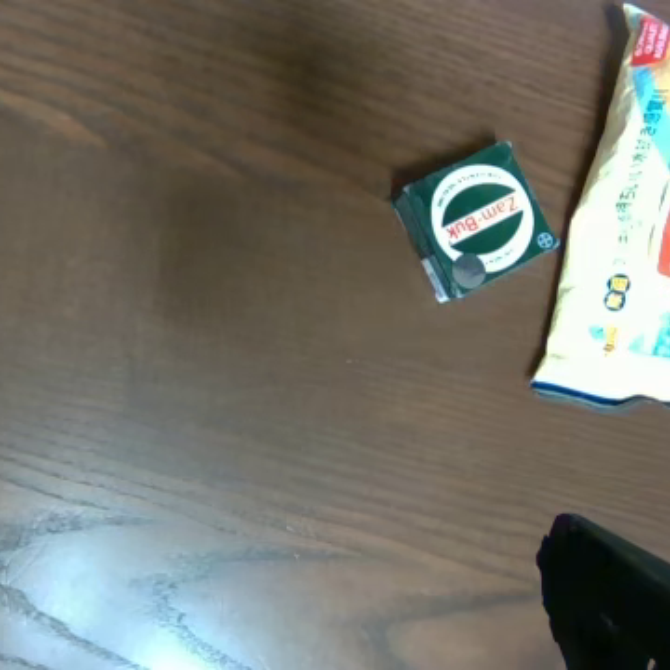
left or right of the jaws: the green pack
Right
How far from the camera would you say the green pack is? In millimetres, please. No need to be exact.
Roughly 302 mm
